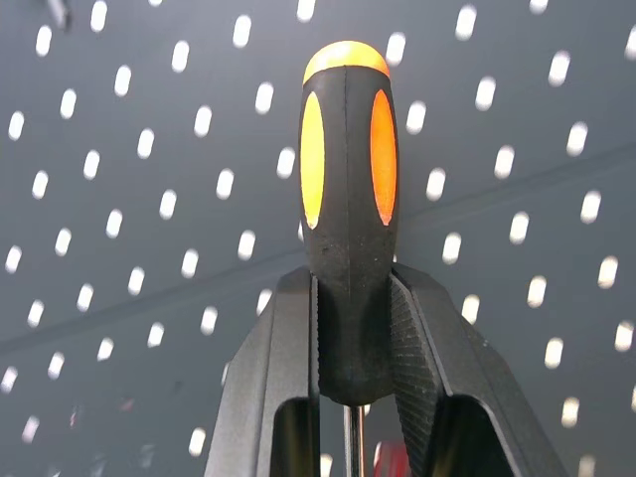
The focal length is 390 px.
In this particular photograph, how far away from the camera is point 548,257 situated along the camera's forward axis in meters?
0.14

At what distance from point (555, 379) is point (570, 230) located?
0.172 ft

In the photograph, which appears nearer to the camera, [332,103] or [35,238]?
[332,103]

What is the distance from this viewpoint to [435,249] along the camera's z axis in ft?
0.46

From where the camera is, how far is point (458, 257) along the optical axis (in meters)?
0.14

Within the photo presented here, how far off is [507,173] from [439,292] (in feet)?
0.26

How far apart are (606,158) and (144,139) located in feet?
0.55

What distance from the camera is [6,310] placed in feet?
0.52

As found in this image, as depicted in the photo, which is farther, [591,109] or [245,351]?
[591,109]

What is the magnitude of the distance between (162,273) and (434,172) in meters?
0.11

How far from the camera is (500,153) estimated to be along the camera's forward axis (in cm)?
13.6

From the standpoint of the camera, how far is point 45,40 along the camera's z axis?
0.15m

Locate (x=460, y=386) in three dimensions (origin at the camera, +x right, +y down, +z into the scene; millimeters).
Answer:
(22, 22, 59)

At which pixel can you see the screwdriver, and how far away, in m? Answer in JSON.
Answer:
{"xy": [346, 200], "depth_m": 0.080}

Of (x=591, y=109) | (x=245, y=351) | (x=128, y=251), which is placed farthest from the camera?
(x=128, y=251)

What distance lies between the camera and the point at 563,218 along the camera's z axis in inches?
5.29

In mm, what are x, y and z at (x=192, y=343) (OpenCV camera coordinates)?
(-48, 40, 150)

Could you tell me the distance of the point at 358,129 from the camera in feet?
0.27
